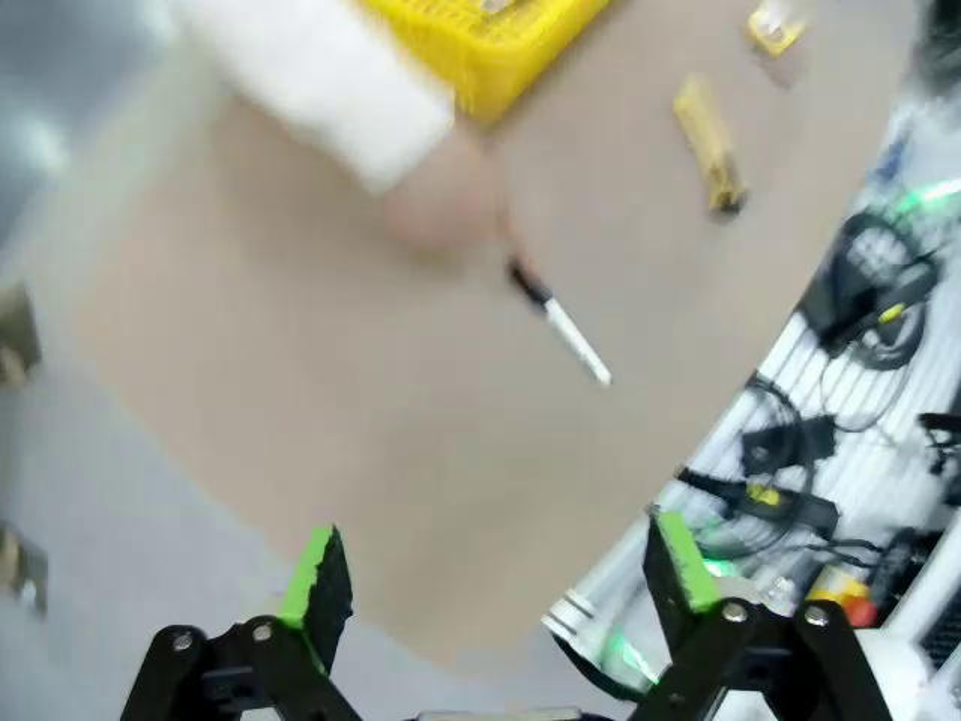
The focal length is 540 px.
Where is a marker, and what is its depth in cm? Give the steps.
Location: (535, 292)
Edge pixels: (511, 262), (611, 380)
Size in pixels = sqrt((611 - 511)^2 + (380 - 262)^2) = 155 px
Real size ≈ 13.6 cm
Depth = focal length * real size / size in pixels = 540 * 13.6 / 155 = 47.4 cm
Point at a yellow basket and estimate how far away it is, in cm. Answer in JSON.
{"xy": [485, 53], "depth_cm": 33.2}
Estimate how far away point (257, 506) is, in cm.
47.0
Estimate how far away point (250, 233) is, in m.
0.47
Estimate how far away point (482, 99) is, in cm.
43.7
